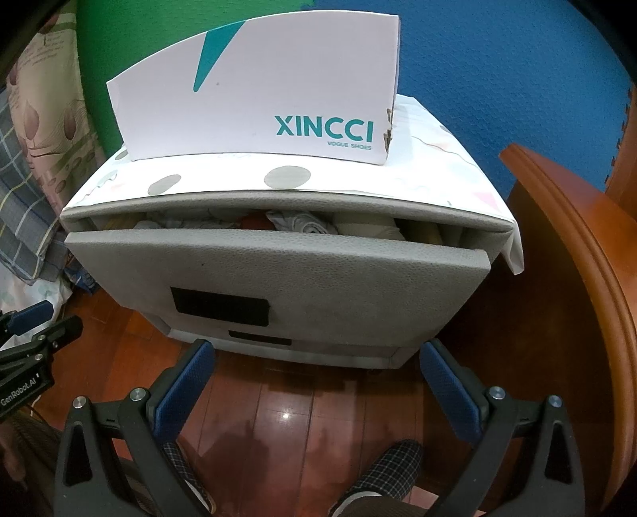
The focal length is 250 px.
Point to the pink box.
No pink box in view.

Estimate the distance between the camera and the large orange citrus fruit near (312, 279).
Not in frame.

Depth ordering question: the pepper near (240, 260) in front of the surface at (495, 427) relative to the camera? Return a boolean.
Pepper not found.

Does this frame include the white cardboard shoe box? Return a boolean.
True

